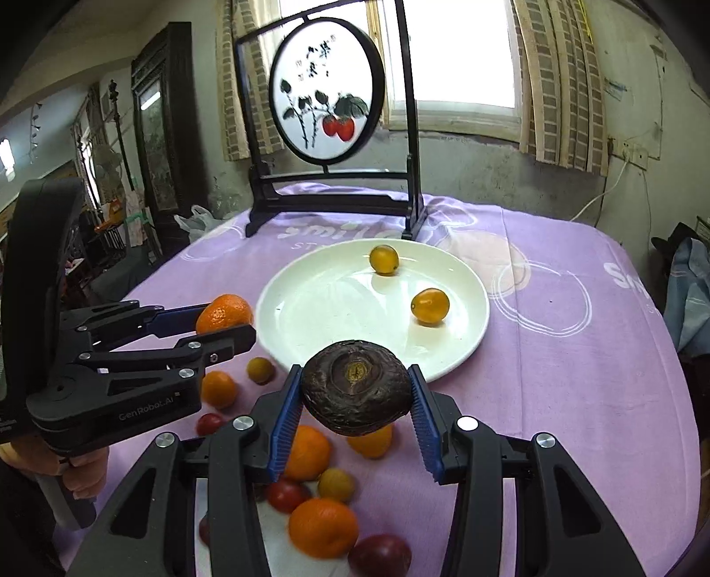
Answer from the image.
Question: How far does the spot at pixel (226, 94) lie from the point of view of this shot? A rough figure will do.
Answer: 828 mm.

Question: I'd like to know the distance between the spot at pixel (381, 512) and the spot at pixel (226, 94). A rough figure will do.
Answer: 1378 mm.

Question: Does the spot at pixel (334, 473) or the spot at pixel (329, 319) sit farther from the camera?
Answer: The spot at pixel (329, 319).

Question: For this photo, is the spot at pixel (224, 414) or the spot at pixel (381, 512) closer to the camera?
Answer: The spot at pixel (381, 512).

Question: What distance separates the spot at pixel (224, 414) from the spot at pixel (192, 238)? A rough figure will do.
Answer: 1185 mm.

Question: What distance is the spot at pixel (165, 303) from the camera at? A rough figure will do.
Answer: 372 mm.

Question: The spot at pixel (334, 473) to the spot at pixel (329, 319), how far? A rough figure will do.
Answer: 178 mm.

Question: Work out how far the spot at pixel (192, 238) is from the camera's viewpoint. A rough figure will do.
Answer: 1120 mm.

